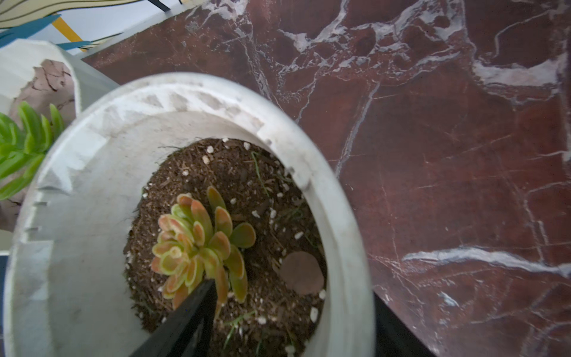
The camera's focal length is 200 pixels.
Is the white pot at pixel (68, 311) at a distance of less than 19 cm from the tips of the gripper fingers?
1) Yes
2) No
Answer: 1
